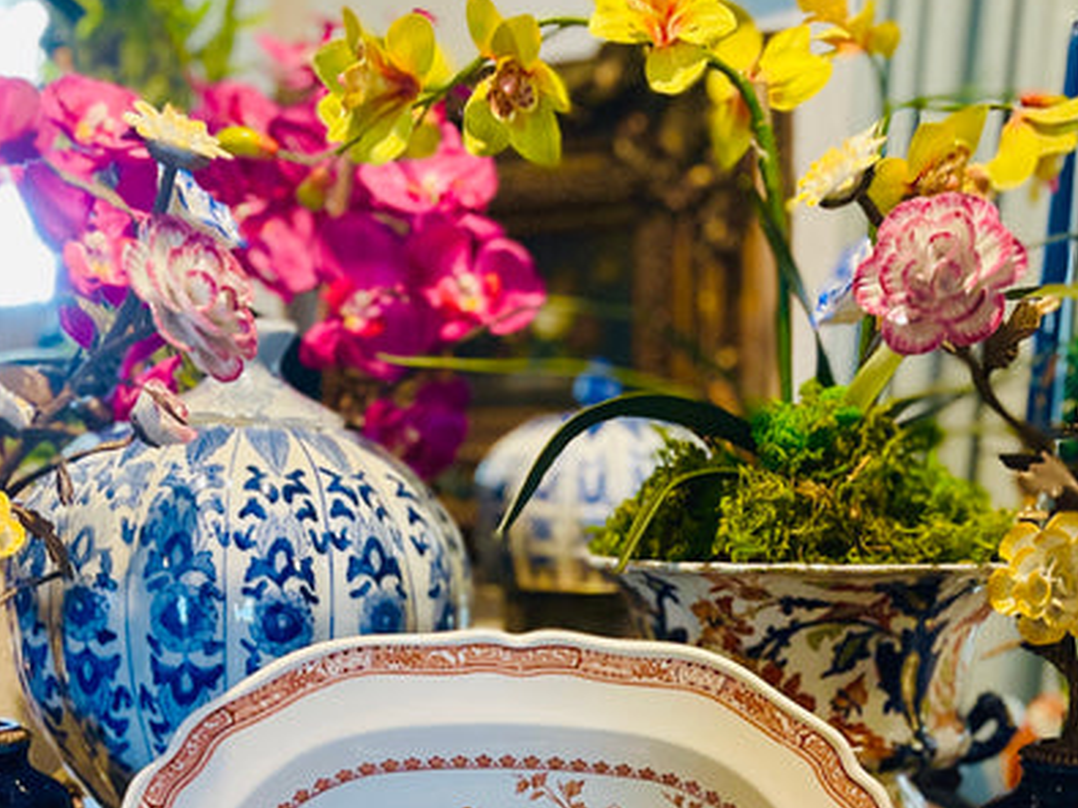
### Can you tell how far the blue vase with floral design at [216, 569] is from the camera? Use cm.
Roughly 99.2 cm

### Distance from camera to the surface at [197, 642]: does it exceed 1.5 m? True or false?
False

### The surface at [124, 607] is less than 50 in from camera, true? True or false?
True

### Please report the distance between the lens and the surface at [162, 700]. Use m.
Roughly 1.004 m

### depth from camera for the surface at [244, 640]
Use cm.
Roughly 100.1 cm

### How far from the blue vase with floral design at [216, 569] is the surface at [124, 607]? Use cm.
Roughly 4.9 cm

